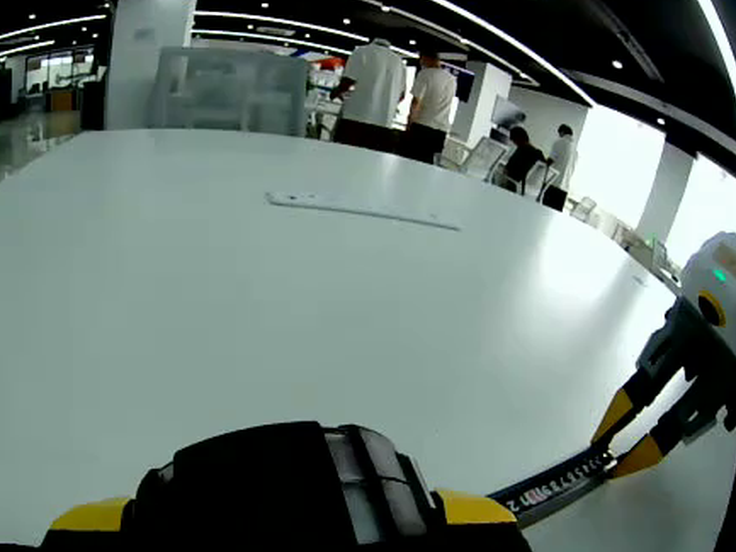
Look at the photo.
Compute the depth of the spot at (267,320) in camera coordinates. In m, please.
0.237 m
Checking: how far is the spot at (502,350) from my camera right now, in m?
0.292 m
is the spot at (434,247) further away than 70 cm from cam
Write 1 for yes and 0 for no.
0
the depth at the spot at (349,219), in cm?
45.4 cm
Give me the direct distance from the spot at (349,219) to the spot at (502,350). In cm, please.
25.1 cm
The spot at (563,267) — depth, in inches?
24.1 in
